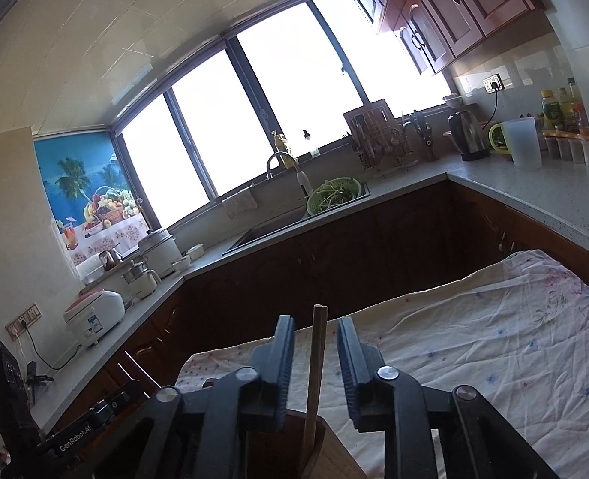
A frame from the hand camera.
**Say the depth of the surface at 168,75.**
169.6 centimetres.

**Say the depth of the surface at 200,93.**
176.4 centimetres.

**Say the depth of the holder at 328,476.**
12.2 centimetres.

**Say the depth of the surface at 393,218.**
105.8 centimetres.

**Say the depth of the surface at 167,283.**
139.6 centimetres.

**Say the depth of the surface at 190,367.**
53.0 centimetres.

